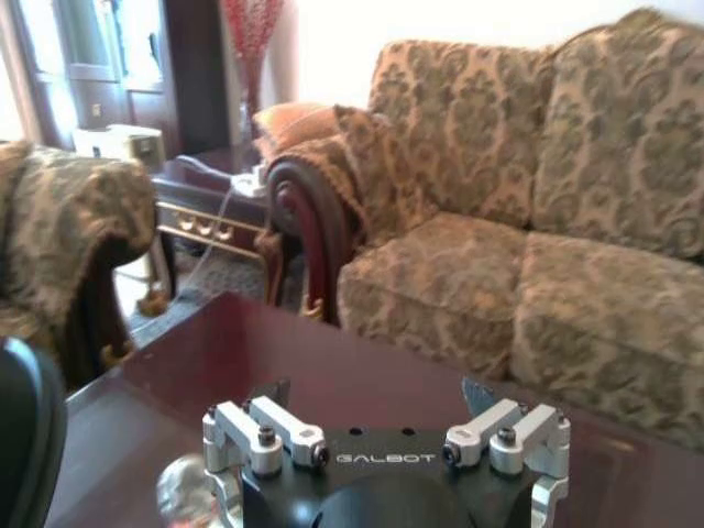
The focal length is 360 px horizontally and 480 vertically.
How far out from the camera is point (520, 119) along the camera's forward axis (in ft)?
4.637

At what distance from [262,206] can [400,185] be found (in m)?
0.538

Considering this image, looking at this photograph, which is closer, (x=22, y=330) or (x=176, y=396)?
(x=176, y=396)

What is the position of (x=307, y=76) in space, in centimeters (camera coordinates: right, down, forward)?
(-28.5, -84.8, 209.8)

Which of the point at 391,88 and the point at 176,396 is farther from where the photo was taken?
the point at 391,88

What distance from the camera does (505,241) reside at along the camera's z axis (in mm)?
1308

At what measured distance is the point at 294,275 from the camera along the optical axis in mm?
1557

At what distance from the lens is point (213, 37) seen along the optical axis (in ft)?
7.268

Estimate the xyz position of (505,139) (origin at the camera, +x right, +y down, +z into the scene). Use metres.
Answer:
(0.602, -0.392, 1.437)

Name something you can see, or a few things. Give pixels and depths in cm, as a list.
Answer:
- table (220, 340): 70.2 cm

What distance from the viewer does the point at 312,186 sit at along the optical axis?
1.188m

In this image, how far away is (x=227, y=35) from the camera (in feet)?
7.436

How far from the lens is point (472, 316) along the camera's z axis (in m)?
0.989

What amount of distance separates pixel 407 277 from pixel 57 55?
2.765 metres

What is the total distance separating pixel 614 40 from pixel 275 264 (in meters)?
1.411

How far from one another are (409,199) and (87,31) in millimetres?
2299

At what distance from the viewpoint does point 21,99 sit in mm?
2680

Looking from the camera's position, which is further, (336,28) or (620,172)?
(336,28)
